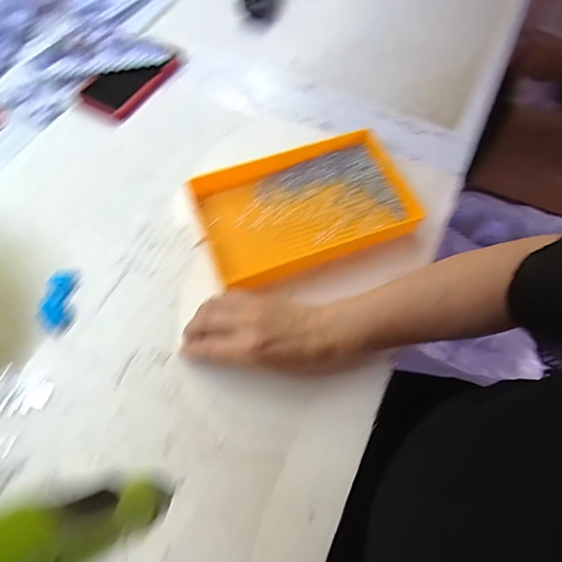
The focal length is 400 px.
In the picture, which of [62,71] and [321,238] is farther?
[62,71]

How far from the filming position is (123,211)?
0.500 meters

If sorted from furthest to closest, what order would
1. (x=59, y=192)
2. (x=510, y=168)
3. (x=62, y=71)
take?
(x=510, y=168), (x=62, y=71), (x=59, y=192)

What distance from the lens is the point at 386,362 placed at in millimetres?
415

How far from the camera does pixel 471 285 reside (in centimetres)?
35.3

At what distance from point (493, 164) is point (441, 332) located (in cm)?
100.7

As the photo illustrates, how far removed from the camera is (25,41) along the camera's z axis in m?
0.613

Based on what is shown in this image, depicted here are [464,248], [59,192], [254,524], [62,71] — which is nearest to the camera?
[254,524]

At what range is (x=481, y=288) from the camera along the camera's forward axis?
1.151 ft

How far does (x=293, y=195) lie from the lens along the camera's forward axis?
19.28 inches

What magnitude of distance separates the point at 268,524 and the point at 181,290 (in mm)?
243

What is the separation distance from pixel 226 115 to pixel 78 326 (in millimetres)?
344

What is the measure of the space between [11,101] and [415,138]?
56.4 cm

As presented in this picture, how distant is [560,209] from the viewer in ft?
4.171

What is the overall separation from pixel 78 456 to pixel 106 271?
0.195m

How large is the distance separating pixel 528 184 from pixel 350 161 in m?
0.974

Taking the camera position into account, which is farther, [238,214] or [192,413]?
[238,214]

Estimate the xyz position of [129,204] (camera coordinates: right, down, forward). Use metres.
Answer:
(-0.191, -0.096, 0.503)

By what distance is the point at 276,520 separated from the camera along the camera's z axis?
0.349m

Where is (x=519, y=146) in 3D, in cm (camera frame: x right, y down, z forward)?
(63.3, -35.7, 106.0)

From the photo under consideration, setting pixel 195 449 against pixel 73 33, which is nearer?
pixel 195 449

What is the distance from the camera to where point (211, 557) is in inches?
13.36

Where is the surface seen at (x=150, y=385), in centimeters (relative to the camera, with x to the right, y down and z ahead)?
(-12.9, 10.3, 39.5)
